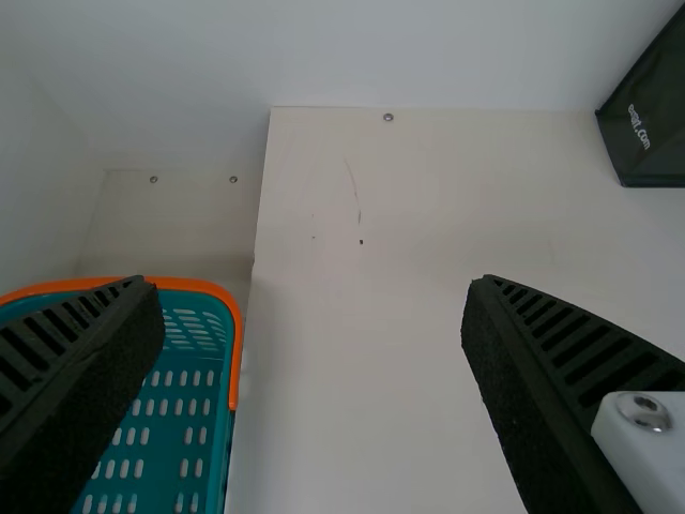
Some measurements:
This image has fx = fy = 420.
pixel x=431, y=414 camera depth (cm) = 41.7
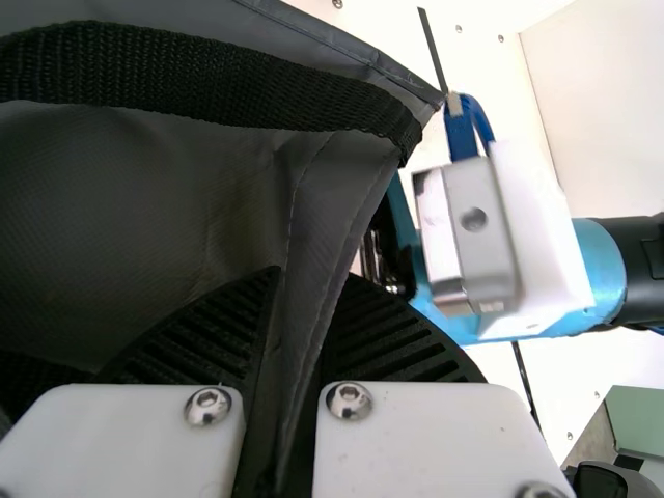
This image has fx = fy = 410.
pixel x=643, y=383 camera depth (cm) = 71.6
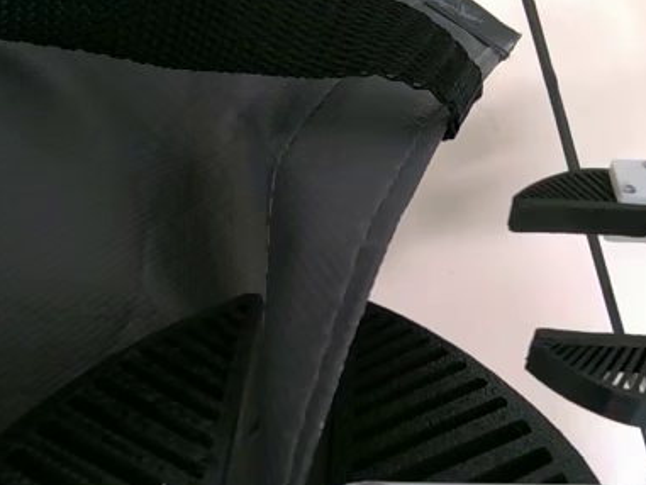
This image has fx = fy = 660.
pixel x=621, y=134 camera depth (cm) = 61.4
